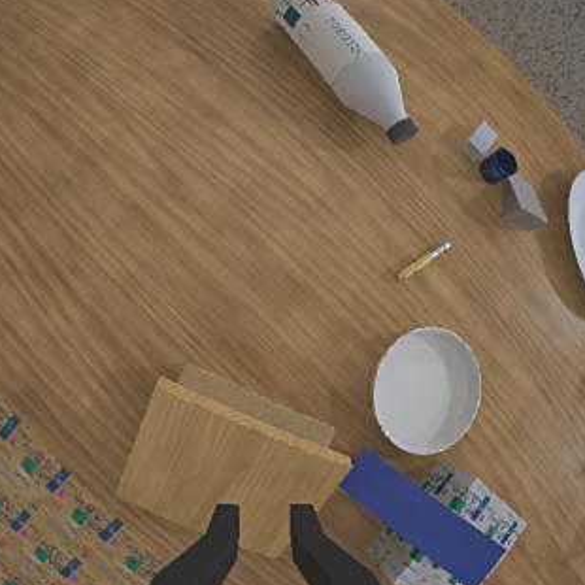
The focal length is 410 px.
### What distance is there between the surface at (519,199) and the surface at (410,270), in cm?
16.1 cm

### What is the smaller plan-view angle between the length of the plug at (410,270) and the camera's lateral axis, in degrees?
33 deg

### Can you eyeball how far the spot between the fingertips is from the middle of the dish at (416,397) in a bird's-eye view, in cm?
17.4 cm

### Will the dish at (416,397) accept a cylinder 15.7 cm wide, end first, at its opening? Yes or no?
No

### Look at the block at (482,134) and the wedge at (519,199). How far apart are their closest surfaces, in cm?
3.3 cm

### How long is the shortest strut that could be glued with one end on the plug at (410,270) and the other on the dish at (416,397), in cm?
4.5 cm

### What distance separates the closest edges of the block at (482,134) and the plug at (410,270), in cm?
11.3 cm

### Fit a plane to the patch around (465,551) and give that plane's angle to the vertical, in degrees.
47 deg

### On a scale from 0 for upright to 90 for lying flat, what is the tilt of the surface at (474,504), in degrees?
90 deg

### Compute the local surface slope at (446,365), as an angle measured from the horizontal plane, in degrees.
0 deg

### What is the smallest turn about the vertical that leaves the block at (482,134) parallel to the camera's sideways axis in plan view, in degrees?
48 deg

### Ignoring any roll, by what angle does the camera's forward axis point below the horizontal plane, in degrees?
76 deg

